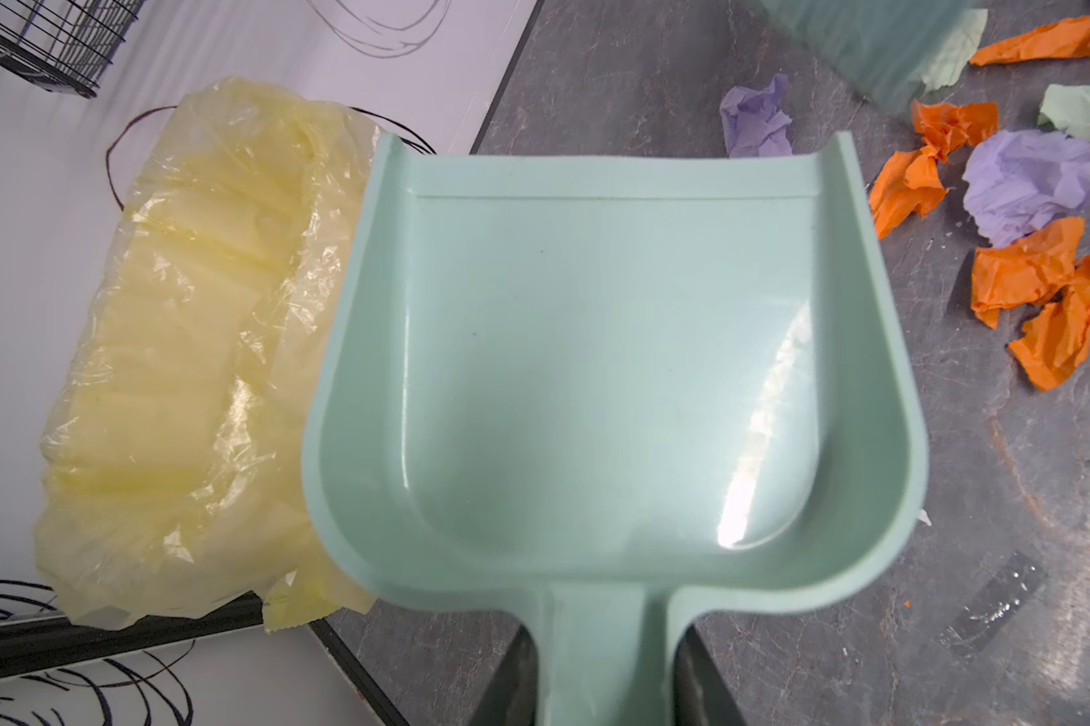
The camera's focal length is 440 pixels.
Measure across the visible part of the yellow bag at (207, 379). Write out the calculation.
Actual size ≈ 23.9 cm
Edges: (203, 613), (213, 84)
Apparent size = √((213 − 203)² + (613 − 84)²) = 529 px
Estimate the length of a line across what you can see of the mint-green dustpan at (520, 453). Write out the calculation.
Actual size ≈ 13.7 cm
Edges: (302, 454), (927, 452)
Apparent size = √((927 − 302)² + (454 − 452)²) = 625 px
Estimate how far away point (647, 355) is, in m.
0.131
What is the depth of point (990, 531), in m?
0.275
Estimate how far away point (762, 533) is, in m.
0.119
